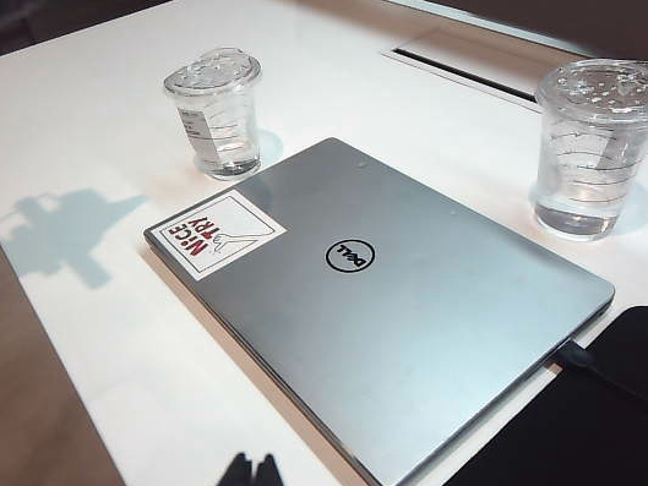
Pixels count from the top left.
Input: Straight-line distance, the cup at (218, 115) to the laptop at (401, 301)?
Output: 27 cm
Input: I'd like the distance from the camera to the cup at (218, 115).
Output: 55 cm
Input: Could you estimate how far the surface at (564, 230) is from the camera?
Output: 48 cm
